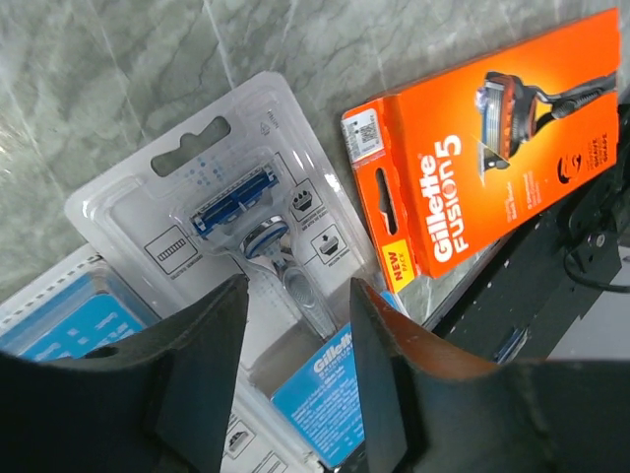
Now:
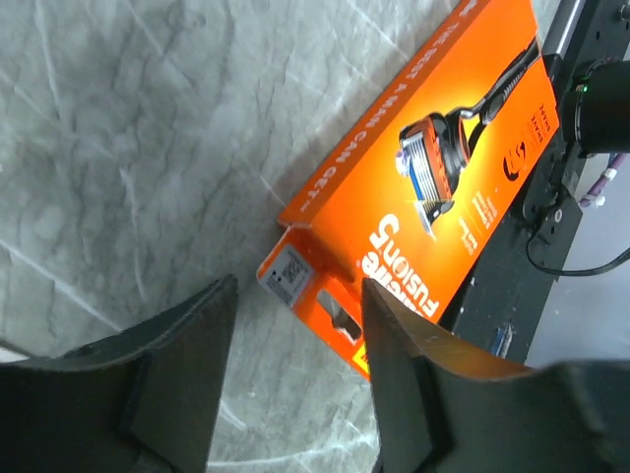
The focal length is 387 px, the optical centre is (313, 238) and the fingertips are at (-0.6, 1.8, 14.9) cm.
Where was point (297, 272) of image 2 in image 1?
[370, 138]
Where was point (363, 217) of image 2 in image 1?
[436, 121]
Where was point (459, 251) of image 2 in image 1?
[499, 212]
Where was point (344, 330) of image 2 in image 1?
[385, 215]
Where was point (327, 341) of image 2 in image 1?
[369, 215]
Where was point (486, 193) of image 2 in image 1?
[537, 177]
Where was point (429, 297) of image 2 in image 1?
[462, 234]
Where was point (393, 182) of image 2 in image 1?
[468, 111]
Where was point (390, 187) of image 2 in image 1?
[464, 113]
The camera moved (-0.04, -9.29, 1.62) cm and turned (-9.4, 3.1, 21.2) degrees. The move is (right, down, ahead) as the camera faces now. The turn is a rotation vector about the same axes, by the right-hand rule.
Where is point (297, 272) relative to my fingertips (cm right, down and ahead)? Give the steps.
In image 1: (370, 138)
Lens distortion: small
Without the rotation = (370, 138) rotated by (9.4, -3.1, -21.2) degrees = (298, 57)
Parallax in y = 57 - 272 = -215 px
Pixels from centre = 57 - 238 = -181 px
Depth = (focal length * move down - pixels from centre * move ahead) / parallax = (387 * (-9.29) - (-181) * 1.62) / (-215) = (-3595.23 - (-293.22)) / (-215) = -3302.01 / (-215) = 15.4 cm
Right of the camera = (x - centre x) * depth / focal length = (297 - 313) * 15.4 / 387 = -0.6 cm
Down from the camera = (y - centre y) * depth / focal length = (272 - 238) * 15.4 / 387 = 1.4 cm
From the fingertips = (right, down, depth) - fingertips = (-0.6, 1.4, 15.4) - (-0.6, 1.8, 14.9) = (0.0, -0.4, 0.5) cm
Between the fingers? maybe
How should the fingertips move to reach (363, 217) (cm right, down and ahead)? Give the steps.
In image 1: (436, 121)
Lens distortion: small
Without the rotation = (436, 121) rotated by (9.4, -3.1, -21.2) degrees = (357, 15)
Parallax in y = 15 - 217 = -202 px
Pixels from centre = 15 - 238 = -223 px
Depth = (focal length * move down - pixels from centre * move ahead) / parallax = (387 * (-9.29) - (-223) * 1.62) / (-202) = (-3595.23 - (-361.26)) / (-202) = -3233.97 / (-202) = 16.0 cm
Right of the camera = (x - centre x) * depth / focal length = (363 - 313) * 16.0 / 387 = 2.1 cm
Down from the camera = (y - centre y) * depth / focal length = (217 - 238) * 16.0 / 387 = -0.9 cm
From the fingertips = (right, down, depth) - fingertips = (2.1, -0.9, 16.0) - (-0.6, 1.8, 14.9) = (2.7, -2.7, 1.1) cm
Between the fingers? no
